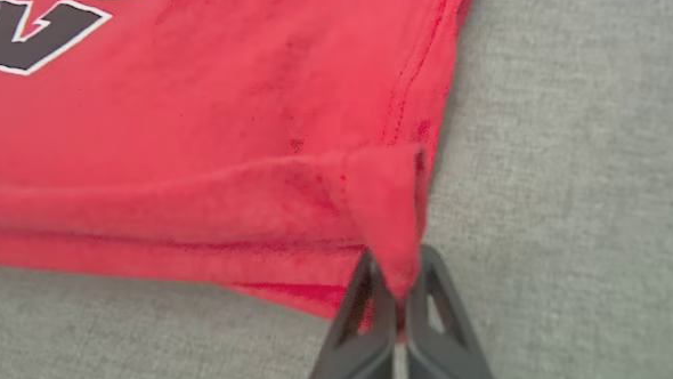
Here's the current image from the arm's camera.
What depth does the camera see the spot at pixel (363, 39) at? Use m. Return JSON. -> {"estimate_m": 0.190}
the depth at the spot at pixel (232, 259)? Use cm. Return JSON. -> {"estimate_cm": 15.3}
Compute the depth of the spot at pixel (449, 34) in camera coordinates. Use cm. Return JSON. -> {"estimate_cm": 18.0}
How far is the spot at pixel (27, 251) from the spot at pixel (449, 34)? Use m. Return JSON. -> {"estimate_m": 0.147}
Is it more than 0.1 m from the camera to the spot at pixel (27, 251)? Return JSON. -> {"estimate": true}
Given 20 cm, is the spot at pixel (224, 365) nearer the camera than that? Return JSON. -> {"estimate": true}
